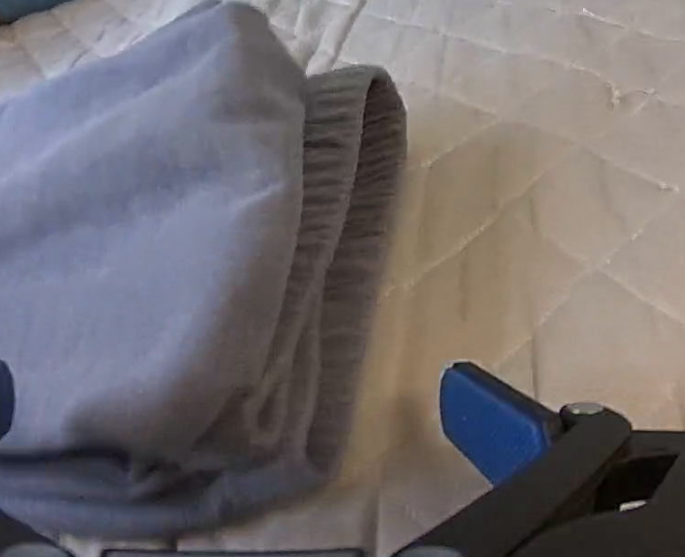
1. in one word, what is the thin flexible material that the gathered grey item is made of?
fabric
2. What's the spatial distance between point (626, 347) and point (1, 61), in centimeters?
60.4 cm
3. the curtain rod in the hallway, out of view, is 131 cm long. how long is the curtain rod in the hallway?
the curtain rod in the hallway is 131 cm long.
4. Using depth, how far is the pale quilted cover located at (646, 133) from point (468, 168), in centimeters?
7.1 cm
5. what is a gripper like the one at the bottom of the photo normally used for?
it's used for grasping and picking things up.
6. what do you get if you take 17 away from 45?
taking 17 away from 45 leaves 28.
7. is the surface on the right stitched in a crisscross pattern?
yes, it is
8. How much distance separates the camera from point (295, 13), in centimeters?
41.2 cm
